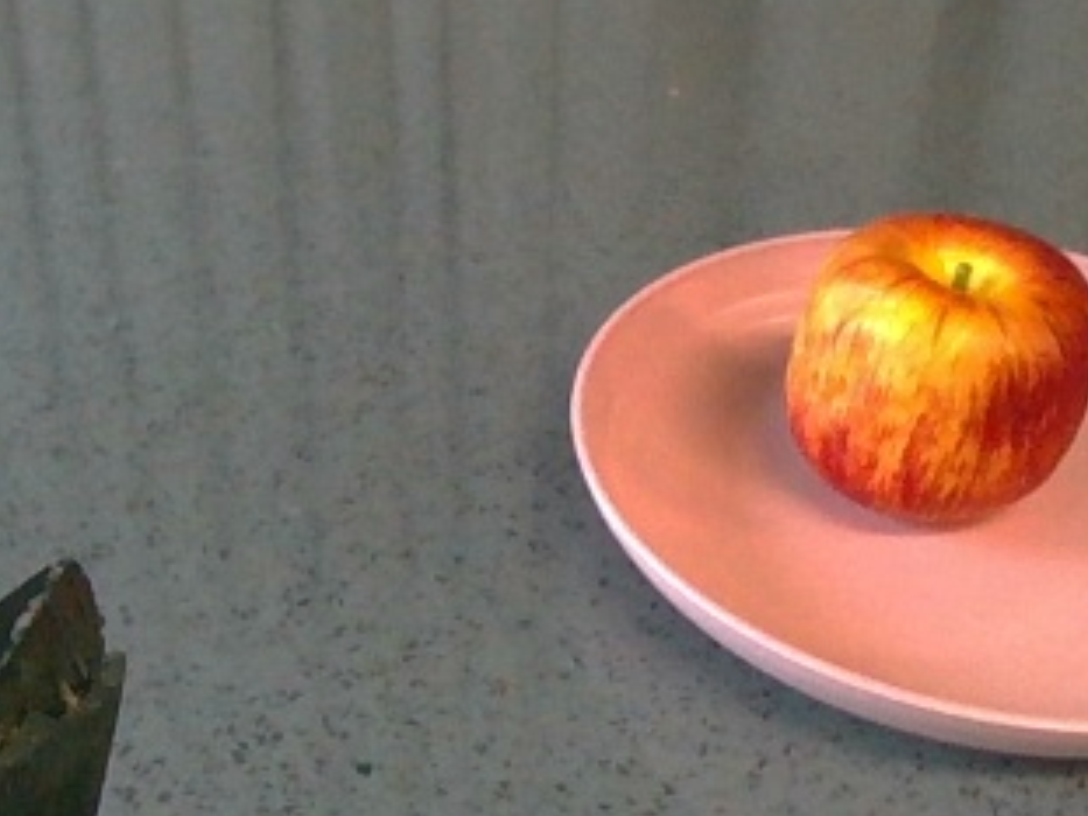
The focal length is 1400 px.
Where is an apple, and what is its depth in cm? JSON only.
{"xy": [946, 334], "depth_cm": 30.2}
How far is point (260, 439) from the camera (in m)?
0.373
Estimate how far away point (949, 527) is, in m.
0.338
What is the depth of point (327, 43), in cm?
64.1
